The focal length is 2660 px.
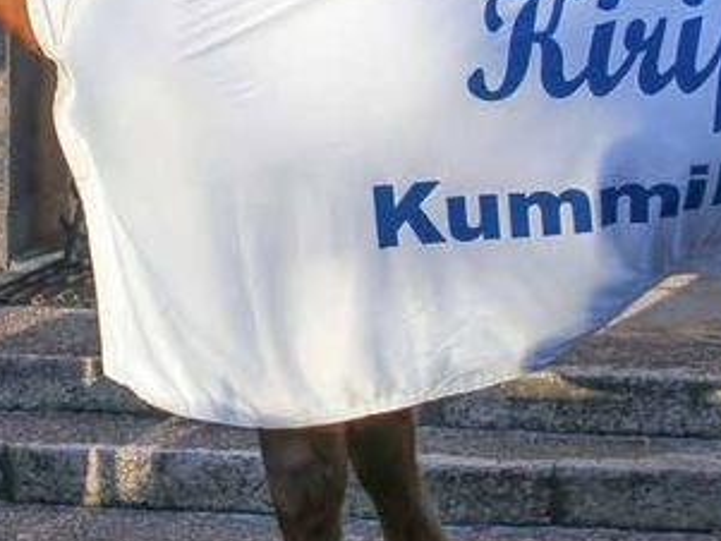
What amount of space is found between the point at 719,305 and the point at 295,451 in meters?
4.06

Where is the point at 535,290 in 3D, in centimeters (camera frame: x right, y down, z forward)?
(29, 3, 445)

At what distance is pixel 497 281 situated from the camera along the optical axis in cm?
443

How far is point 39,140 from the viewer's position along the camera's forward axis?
934 centimetres

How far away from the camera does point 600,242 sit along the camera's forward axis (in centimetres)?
445

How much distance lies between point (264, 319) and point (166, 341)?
17 centimetres

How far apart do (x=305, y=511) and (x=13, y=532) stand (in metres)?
2.27

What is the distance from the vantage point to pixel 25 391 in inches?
302

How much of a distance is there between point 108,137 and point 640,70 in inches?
34.7

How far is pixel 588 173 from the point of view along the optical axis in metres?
4.41

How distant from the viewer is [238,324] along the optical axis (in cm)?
435

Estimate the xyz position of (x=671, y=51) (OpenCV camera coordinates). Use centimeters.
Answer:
(51, -36, 440)

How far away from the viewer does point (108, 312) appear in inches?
174

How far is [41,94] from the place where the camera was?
934 cm

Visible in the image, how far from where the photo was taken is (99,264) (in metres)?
4.44

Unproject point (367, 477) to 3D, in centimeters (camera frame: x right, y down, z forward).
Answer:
(1, 38, 495)
